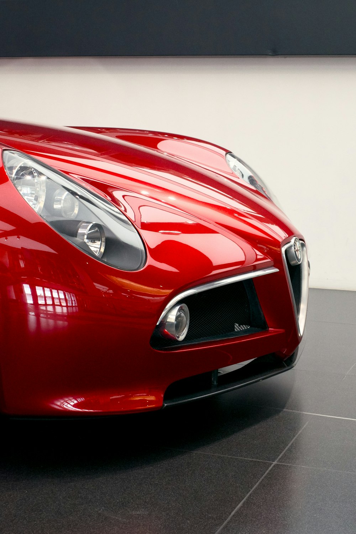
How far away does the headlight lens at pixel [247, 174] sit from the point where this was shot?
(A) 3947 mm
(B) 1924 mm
(A) 3947 mm
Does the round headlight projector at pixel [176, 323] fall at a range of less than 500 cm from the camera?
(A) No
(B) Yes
(B) Yes
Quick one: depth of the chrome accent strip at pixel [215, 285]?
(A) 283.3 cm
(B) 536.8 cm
(A) 283.3 cm
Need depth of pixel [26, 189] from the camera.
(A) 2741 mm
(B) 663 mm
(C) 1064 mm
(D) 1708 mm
(A) 2741 mm
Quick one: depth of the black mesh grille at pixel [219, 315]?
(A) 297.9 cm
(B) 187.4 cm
(A) 297.9 cm
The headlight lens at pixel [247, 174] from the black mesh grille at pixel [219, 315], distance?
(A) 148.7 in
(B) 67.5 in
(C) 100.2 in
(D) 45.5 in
(D) 45.5 in
